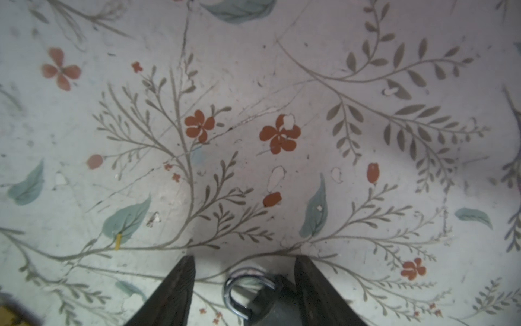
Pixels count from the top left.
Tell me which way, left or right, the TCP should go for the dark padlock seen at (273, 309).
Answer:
Right.
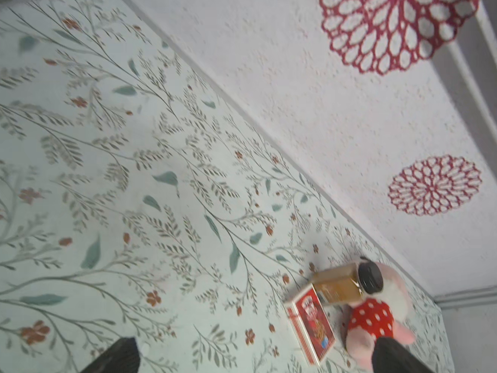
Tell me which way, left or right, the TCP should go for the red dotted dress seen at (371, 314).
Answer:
Right.
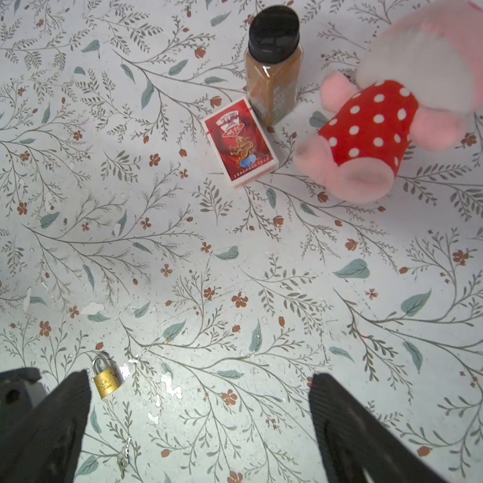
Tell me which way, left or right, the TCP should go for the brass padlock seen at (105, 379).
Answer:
Left.
